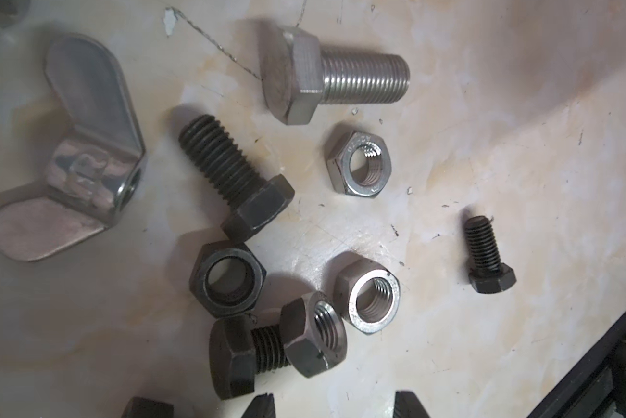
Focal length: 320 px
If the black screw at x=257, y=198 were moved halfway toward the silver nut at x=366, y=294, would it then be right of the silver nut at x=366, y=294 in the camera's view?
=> no
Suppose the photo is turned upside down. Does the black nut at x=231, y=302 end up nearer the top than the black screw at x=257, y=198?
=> yes
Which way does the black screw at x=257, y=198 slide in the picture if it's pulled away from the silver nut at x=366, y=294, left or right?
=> left
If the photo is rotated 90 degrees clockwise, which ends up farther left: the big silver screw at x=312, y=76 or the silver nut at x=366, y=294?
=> the silver nut
